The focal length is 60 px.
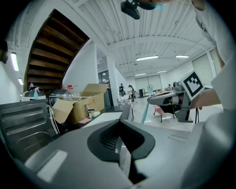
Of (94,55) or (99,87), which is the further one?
(94,55)

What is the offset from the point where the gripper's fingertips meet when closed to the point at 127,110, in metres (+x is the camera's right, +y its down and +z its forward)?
(0.095, 0.160, 0.559)

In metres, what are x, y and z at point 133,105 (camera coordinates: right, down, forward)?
(0.989, 0.797, 3.570)

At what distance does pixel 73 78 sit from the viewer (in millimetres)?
1352

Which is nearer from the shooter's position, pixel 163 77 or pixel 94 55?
pixel 94 55

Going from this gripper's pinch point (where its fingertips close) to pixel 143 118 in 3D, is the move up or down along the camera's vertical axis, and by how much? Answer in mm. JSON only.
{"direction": "down", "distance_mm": 50}

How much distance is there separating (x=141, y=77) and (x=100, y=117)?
4.582 m

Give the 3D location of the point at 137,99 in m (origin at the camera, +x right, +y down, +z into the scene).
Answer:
(1.576, 0.487, 4.560)

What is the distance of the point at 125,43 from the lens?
1450 millimetres

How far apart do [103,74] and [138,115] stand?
224.87 inches

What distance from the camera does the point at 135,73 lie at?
410.3cm

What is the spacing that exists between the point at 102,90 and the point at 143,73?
4035mm

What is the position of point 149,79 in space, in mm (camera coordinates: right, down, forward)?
(2519, -1207, 4202)

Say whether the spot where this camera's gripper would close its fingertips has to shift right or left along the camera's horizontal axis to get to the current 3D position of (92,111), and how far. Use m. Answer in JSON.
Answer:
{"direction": "left", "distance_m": 0.350}

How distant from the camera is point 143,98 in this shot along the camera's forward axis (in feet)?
14.713

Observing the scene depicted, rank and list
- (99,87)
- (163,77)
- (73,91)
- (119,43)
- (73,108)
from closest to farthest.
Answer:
1. (73,108)
2. (73,91)
3. (99,87)
4. (119,43)
5. (163,77)

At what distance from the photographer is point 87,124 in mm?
425

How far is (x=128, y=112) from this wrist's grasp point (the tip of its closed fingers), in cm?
54.8

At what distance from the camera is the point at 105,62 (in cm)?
535.7

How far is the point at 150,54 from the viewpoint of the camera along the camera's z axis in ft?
7.440

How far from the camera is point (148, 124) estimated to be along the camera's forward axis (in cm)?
142.2

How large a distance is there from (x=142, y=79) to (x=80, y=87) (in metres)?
4.389

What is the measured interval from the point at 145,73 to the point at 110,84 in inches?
132.11

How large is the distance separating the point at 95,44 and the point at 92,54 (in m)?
0.368

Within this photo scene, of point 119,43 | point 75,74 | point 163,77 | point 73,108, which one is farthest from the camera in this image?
point 163,77

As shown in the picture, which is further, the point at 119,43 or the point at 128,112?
the point at 119,43

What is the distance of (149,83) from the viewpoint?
4.256m
